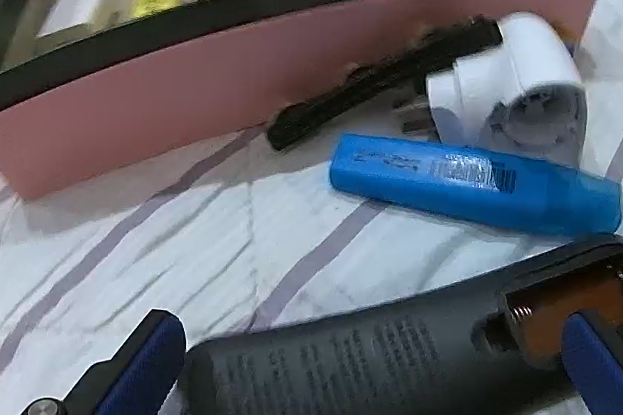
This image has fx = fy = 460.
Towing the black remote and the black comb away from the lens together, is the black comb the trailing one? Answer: no
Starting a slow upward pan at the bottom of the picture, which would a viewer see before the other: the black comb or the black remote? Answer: the black remote
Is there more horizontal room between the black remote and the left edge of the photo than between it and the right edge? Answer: yes
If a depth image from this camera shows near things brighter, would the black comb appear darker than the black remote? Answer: yes
